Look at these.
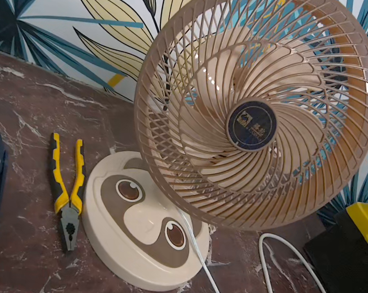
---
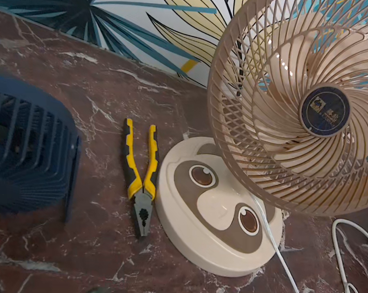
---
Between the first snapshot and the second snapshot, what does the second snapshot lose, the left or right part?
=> Right
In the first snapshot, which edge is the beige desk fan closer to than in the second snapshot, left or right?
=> Left
